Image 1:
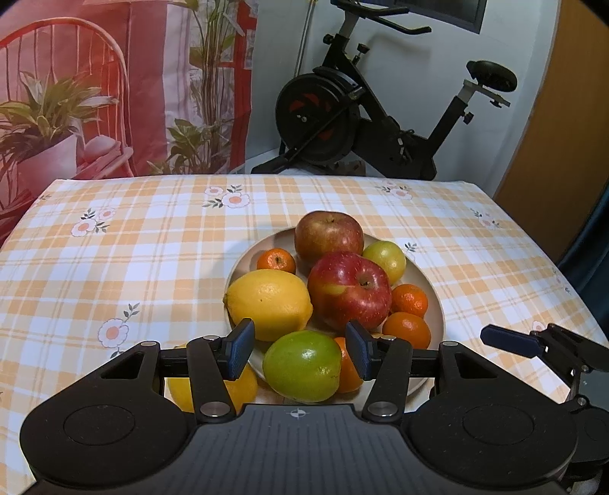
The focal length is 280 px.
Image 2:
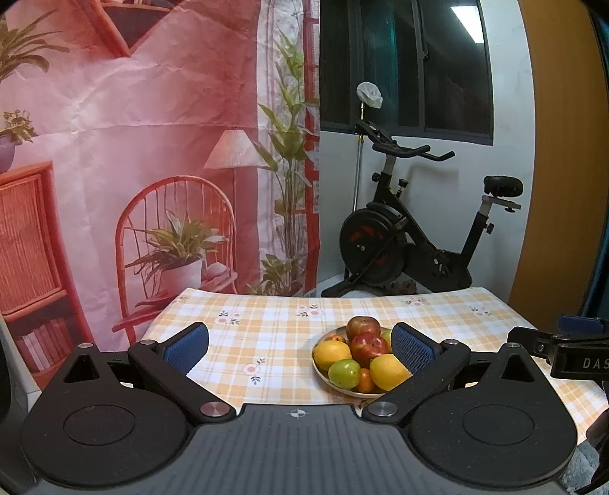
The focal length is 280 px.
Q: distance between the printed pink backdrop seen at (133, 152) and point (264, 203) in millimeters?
roughly 518 mm
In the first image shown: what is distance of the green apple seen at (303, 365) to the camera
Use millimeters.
151 mm.
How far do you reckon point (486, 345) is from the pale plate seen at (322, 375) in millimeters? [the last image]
roughly 369 mm
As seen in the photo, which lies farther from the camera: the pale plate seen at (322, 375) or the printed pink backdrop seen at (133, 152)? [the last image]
It's the printed pink backdrop.
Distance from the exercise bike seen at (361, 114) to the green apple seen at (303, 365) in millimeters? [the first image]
1286 mm
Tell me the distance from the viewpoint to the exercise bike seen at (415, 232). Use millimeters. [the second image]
I'd say 1415 mm.
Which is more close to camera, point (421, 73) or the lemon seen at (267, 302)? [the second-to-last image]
Should be the lemon seen at (267, 302).
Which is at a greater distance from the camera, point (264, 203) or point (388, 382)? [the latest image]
Point (264, 203) is the more distant one.
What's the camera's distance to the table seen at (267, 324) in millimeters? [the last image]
It's roughly 612 mm from the lens.
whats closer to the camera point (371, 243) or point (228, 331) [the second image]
Point (228, 331), I think.
